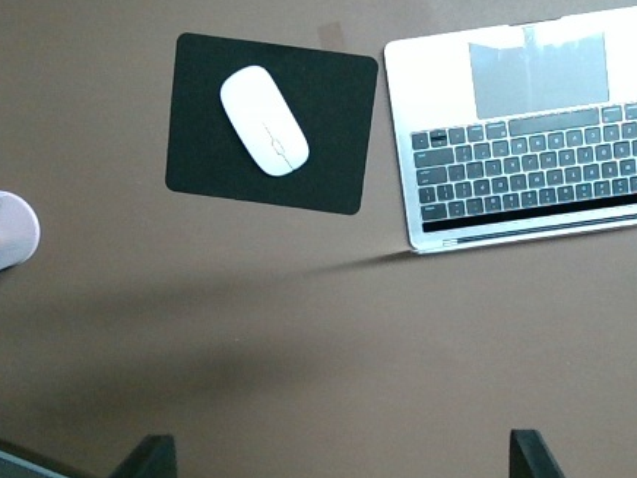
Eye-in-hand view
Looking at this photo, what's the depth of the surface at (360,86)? Approximately 57.1 cm.
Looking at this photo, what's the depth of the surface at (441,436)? Approximately 61.7 cm.
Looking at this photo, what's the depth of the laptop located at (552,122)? Approximately 54.5 cm.
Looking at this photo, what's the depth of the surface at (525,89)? Approximately 54.4 cm.
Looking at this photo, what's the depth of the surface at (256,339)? Approximately 62.7 cm.
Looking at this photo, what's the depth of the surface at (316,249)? Approximately 60.4 cm.
